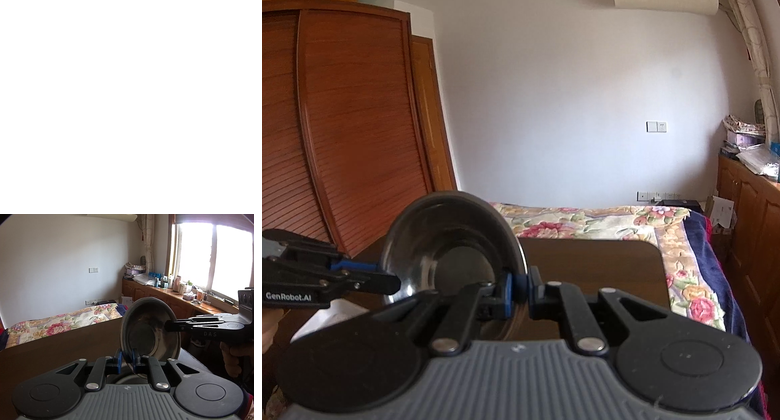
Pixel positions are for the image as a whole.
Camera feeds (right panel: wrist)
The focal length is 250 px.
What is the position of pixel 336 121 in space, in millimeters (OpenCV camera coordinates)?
(-801, -390, 823)

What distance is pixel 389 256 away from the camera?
0.538ft

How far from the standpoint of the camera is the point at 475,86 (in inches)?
82.63

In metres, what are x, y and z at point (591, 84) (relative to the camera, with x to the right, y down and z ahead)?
(0.542, -0.975, 1.704)

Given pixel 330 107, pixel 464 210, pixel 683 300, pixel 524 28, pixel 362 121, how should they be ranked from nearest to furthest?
pixel 464 210, pixel 683 300, pixel 330 107, pixel 362 121, pixel 524 28

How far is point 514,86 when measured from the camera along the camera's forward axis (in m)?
1.959

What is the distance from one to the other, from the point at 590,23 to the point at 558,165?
49.83 inches

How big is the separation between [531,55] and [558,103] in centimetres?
47.7

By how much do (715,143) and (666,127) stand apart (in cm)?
43.2

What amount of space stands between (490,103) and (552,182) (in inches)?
35.89

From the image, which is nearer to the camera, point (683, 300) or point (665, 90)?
point (683, 300)

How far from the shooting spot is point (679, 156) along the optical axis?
161.4 centimetres

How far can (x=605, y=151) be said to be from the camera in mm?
1865

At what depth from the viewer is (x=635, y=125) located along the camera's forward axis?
5.526 ft

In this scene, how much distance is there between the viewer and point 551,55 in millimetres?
1728

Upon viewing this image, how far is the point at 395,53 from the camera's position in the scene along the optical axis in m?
1.071

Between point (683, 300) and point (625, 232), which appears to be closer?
point (683, 300)
